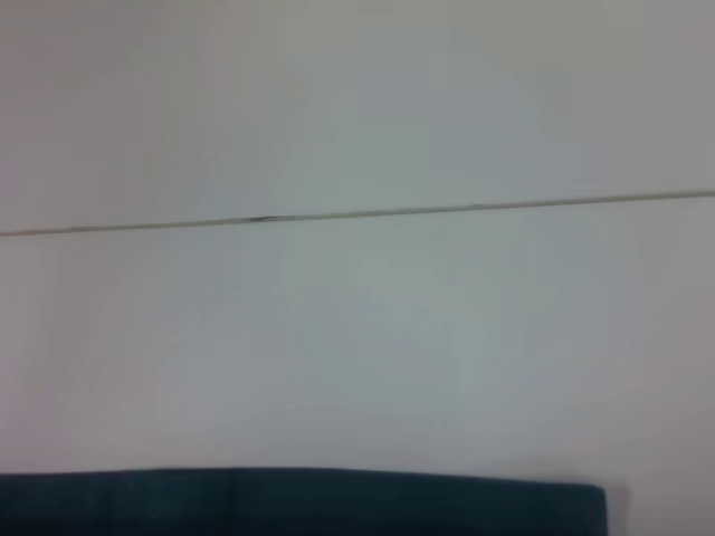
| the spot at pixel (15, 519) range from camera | 0.304 m. |
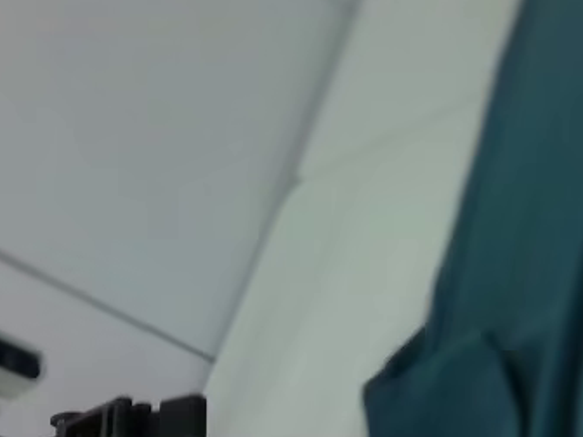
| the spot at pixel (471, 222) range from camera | 0.617 m. |
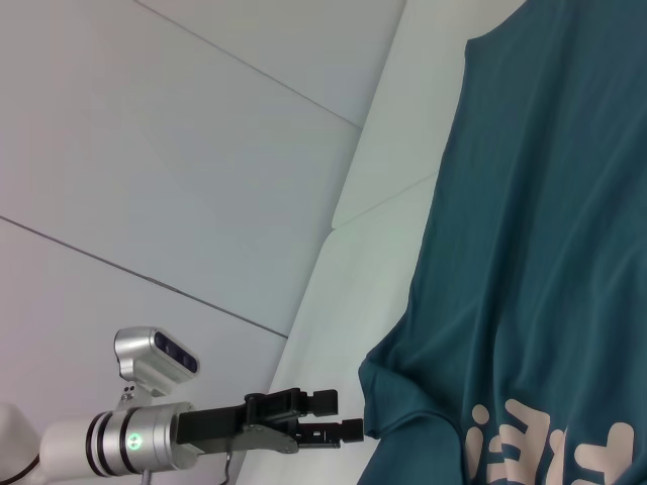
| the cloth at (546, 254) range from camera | 0.445 m. |
